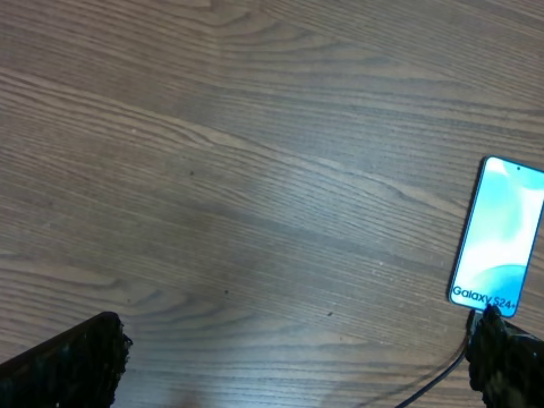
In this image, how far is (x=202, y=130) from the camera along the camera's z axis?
1.190ft

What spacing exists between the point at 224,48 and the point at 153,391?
0.338 metres

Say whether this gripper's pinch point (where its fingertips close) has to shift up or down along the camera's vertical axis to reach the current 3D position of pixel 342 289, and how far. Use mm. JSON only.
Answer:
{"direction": "down", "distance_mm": 52}

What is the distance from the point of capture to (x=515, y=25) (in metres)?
0.370

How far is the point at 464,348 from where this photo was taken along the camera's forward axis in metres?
0.364

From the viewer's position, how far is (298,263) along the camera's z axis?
0.363m

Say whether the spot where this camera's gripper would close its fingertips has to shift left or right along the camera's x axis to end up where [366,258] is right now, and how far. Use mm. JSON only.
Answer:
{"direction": "right", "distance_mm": 88}

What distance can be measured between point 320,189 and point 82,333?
0.975 feet

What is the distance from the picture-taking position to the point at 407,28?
0.368 m

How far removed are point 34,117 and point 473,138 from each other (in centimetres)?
43.1

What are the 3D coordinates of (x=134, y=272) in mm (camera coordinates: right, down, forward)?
(-129, 65, 360)

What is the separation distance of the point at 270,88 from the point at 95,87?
0.540ft

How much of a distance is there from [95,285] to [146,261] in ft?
0.168

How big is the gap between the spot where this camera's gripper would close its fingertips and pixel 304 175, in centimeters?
27.7

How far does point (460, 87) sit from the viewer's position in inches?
14.49

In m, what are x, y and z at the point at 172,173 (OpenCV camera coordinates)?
(-0.094, -0.029, 0.362)

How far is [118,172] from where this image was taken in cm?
36.1

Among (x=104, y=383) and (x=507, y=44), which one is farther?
(x=507, y=44)

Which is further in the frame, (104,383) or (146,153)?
(146,153)

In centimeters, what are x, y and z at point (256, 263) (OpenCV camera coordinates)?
(-1.4, 5.8, 36.2)

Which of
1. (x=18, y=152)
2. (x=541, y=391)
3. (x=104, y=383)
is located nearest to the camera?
(x=541, y=391)

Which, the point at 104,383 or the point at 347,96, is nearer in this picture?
the point at 104,383

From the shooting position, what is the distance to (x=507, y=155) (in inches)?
14.47

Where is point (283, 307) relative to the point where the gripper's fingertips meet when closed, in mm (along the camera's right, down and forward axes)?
(5, 68, 267)

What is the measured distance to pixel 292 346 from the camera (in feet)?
1.186

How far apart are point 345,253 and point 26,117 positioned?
32.7 cm

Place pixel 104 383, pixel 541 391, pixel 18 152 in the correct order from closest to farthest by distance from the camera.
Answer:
1. pixel 541 391
2. pixel 104 383
3. pixel 18 152
